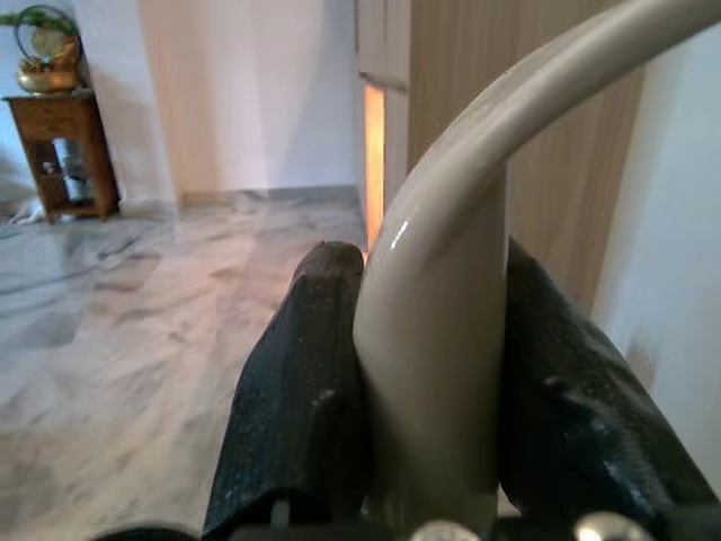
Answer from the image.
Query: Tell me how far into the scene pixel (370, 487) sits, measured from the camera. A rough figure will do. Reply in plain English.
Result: Depth: 7 centimeters.
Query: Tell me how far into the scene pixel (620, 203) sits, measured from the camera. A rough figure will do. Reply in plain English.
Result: Depth: 95 centimeters.
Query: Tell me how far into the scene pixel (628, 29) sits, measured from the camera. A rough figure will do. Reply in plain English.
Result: Depth: 7 centimeters.
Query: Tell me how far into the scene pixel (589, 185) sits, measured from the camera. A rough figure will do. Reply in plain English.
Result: Depth: 93 centimeters.
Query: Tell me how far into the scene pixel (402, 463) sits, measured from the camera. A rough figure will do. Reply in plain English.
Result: Depth: 6 centimeters.
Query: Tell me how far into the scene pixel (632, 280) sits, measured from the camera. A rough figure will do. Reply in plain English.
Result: Depth: 92 centimeters.
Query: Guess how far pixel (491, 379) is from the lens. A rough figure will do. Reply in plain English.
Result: It's roughly 6 centimeters from the lens.
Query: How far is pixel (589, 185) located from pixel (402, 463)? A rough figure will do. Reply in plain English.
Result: Around 100 centimeters, point to point.
